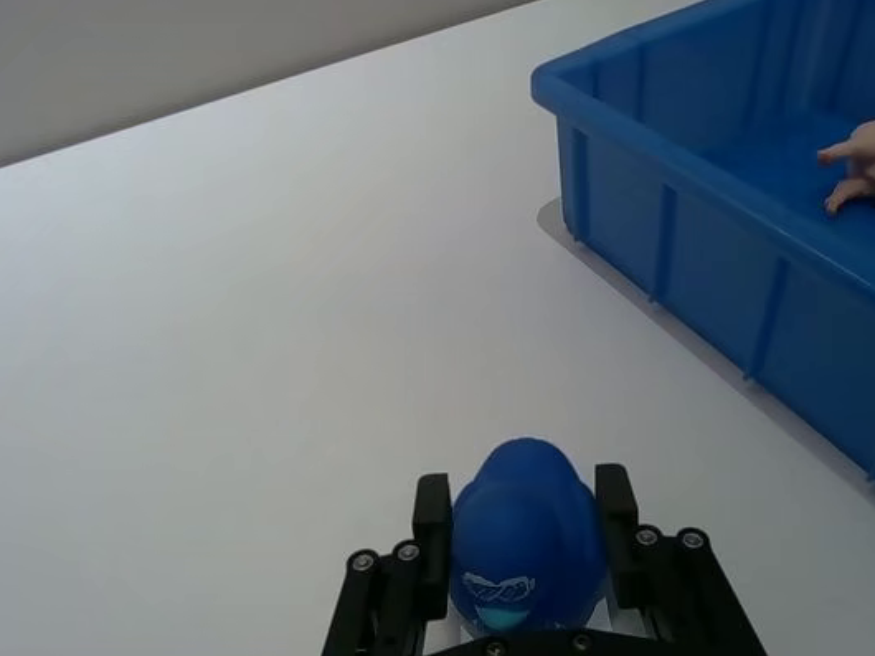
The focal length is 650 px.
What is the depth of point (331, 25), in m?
0.43
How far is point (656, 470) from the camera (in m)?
0.20
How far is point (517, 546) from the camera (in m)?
0.15
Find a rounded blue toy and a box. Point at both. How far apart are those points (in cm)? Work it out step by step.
Rounded blue toy: at (527, 542), depth ≈ 15.3 cm
Box: at (695, 114), depth ≈ 29.4 cm
Offset in the image plane ≈ 15.9 cm
Depth offset = 29.4 - 15.3 = 14.1 cm
Distance = √(offset in the image plane² + depth offset²) = √(15.9² + 14.1²) = 21.3 cm
